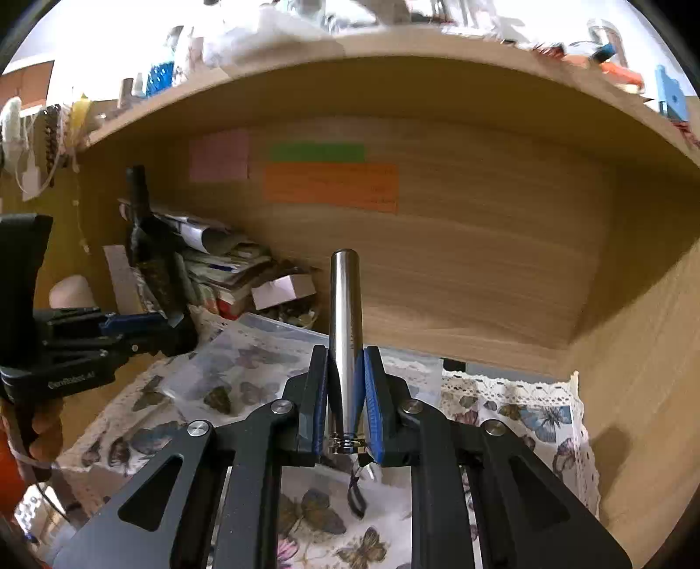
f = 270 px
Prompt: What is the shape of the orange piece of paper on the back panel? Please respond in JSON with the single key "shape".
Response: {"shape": "rectangle"}

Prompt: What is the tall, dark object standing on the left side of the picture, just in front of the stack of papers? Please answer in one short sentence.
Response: It is a dark bottle.

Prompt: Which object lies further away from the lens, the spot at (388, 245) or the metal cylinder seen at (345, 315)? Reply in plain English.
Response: It would be the spot at (388, 245).

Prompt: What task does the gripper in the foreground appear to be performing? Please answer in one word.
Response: Grasping

